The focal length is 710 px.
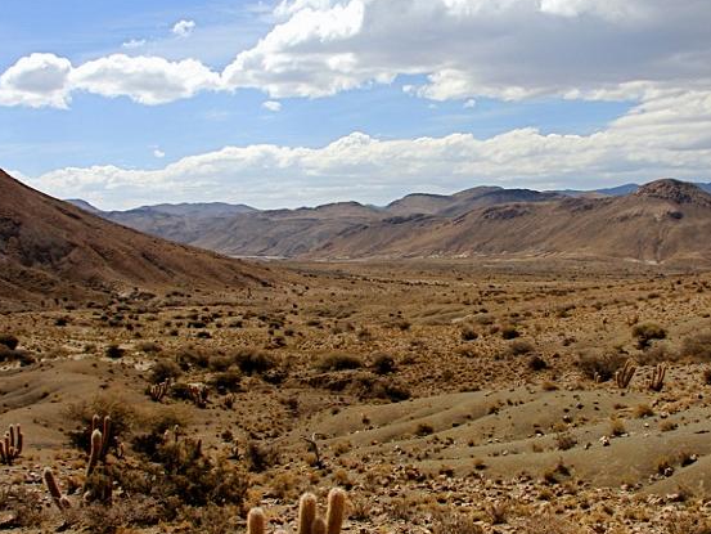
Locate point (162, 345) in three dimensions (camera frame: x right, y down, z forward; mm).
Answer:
(-10691, 4371, 40913)

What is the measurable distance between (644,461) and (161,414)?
1405 cm

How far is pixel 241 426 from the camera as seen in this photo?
24.5m

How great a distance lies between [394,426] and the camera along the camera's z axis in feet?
72.4

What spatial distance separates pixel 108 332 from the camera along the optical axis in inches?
1896

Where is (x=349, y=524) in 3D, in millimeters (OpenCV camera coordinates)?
(-84, 4695, 13204)

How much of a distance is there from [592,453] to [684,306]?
27.0m

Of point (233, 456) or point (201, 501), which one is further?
point (233, 456)

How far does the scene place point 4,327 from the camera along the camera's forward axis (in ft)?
160

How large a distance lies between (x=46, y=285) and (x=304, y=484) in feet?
228

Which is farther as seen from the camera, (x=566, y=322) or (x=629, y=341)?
(x=566, y=322)

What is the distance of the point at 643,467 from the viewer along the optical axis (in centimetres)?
1416

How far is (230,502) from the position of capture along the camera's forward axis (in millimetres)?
14658

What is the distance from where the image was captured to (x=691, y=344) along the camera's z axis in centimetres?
2843

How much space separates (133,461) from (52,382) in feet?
38.2

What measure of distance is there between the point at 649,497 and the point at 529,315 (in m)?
35.4

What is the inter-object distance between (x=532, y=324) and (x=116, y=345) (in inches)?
933

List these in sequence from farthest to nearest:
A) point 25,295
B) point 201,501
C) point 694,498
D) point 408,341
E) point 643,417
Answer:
point 25,295
point 408,341
point 643,417
point 201,501
point 694,498

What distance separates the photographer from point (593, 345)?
33682 millimetres

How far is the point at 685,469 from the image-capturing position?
44.2ft

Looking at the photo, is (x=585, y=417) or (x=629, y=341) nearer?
(x=585, y=417)

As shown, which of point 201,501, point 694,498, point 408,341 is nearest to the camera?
point 694,498

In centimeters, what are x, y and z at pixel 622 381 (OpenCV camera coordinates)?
(912, 390, 2362)
